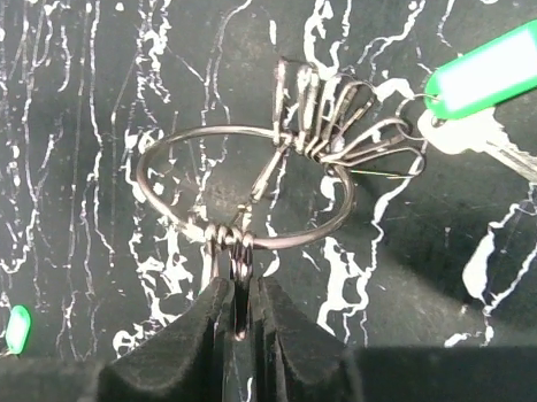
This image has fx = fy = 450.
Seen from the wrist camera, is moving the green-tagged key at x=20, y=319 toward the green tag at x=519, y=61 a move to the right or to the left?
right

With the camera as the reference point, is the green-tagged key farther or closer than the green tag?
farther

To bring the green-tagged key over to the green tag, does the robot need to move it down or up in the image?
up

